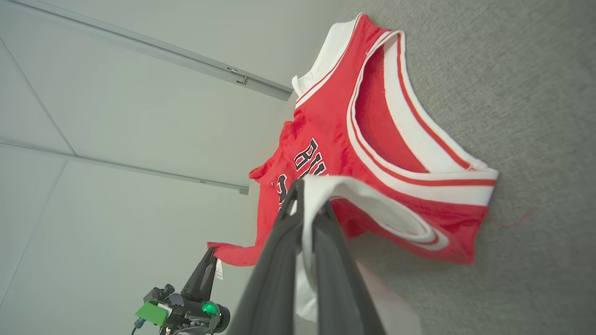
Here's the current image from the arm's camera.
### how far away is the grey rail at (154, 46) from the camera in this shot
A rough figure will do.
around 0.68 meters

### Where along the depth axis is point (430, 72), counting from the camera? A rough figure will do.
around 0.16 meters

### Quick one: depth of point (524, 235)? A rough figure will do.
around 0.10 meters

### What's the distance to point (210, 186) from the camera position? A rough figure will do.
around 1.36 meters

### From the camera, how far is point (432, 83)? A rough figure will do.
around 0.15 meters

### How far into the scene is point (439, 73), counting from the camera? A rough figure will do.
around 0.15 meters

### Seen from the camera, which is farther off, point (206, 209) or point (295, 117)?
point (206, 209)

